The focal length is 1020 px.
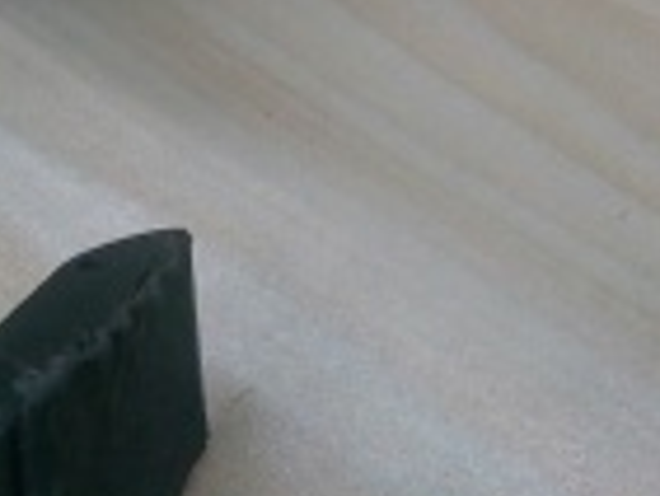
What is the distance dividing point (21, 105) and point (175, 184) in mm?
24

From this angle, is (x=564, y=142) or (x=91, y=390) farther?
(x=564, y=142)

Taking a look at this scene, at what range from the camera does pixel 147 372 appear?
81 millimetres

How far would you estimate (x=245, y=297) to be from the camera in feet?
0.383

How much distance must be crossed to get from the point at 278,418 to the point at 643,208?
0.048 meters

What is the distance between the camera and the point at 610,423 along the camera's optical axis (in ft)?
0.344

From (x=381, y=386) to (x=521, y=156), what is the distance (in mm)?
33

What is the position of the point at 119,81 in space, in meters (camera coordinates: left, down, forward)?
(0.026, -0.021, 0.132)

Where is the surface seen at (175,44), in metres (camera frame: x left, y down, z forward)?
(0.019, -0.026, 0.134)

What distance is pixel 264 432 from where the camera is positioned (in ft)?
0.360

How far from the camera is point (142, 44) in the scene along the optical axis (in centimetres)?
13.4

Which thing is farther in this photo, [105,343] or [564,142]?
[564,142]

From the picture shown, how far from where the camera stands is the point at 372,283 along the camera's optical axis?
0.116 meters

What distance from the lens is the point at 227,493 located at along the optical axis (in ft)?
0.353

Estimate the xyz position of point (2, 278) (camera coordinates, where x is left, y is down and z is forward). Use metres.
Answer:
(0.037, 0.003, 0.122)

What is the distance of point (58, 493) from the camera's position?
0.223ft

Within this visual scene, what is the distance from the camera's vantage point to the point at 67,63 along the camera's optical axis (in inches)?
5.30

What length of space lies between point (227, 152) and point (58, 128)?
21mm
